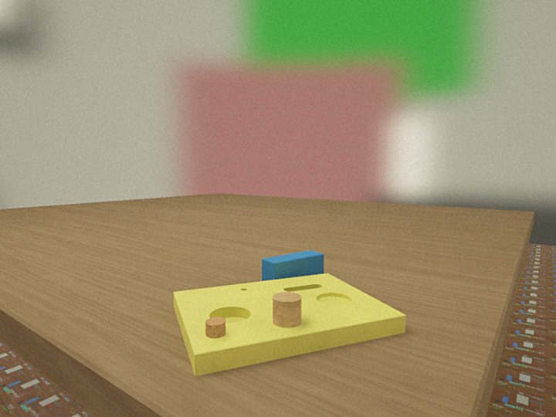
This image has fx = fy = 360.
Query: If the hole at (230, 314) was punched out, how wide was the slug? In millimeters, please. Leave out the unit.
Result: 27
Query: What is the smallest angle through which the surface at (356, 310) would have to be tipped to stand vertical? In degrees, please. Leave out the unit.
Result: 90
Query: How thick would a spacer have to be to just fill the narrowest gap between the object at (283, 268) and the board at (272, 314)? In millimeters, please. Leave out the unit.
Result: 5
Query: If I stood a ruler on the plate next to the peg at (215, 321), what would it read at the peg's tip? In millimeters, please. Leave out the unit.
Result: 8
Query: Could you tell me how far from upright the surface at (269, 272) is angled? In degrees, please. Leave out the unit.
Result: 0
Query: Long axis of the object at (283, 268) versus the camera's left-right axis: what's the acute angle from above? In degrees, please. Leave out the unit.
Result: 37
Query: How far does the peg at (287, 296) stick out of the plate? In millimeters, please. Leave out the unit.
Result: 16
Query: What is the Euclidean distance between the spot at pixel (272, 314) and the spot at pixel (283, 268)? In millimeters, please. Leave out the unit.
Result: 99
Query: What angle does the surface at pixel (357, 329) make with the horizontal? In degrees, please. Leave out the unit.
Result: 90
